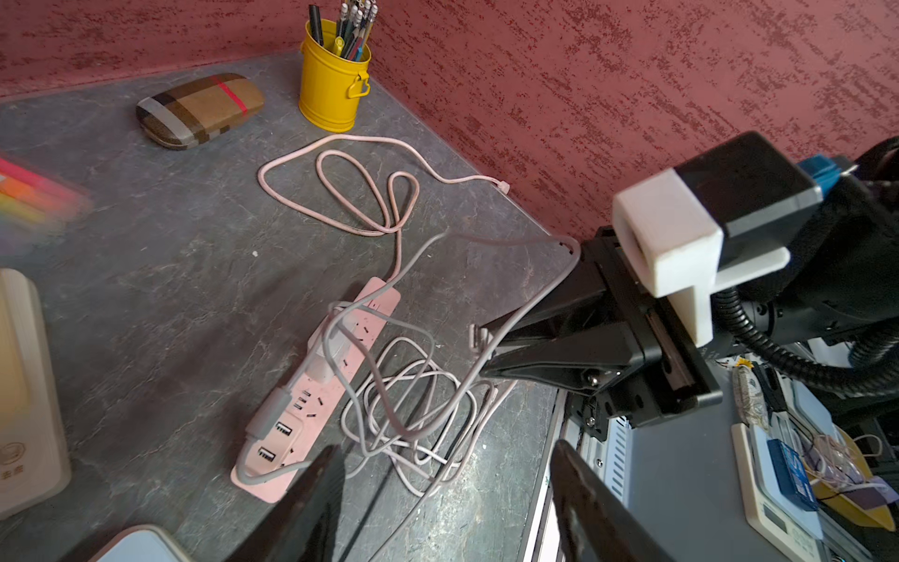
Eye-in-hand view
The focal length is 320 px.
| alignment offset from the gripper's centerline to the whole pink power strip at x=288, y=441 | Left 5.4 inches, then down 6.0 inches. |
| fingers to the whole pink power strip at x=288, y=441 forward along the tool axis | 4.8 inches. |
